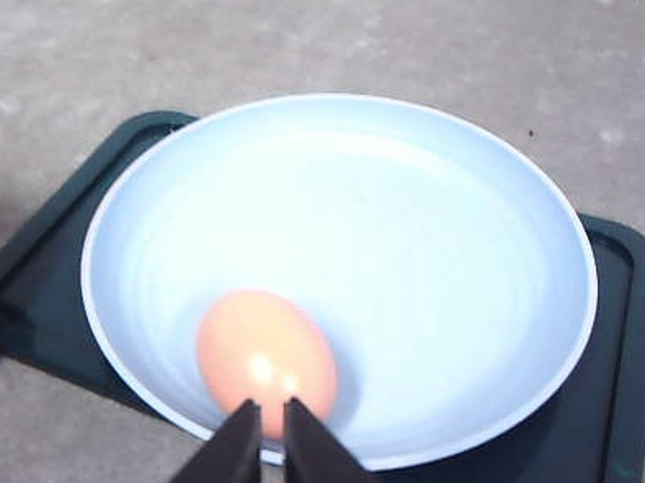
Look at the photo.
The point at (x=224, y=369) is 4.0 cm above the table.
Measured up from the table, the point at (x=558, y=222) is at 3.0 cm.
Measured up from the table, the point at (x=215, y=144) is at 2.6 cm.
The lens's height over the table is 24.2 cm.
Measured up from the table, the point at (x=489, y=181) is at 2.3 cm.
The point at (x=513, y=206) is 2.3 cm above the table.
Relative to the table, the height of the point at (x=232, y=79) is 0.0 cm.
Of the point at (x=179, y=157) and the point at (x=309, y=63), the point at (x=179, y=157) is higher.
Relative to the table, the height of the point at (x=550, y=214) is 3.0 cm.
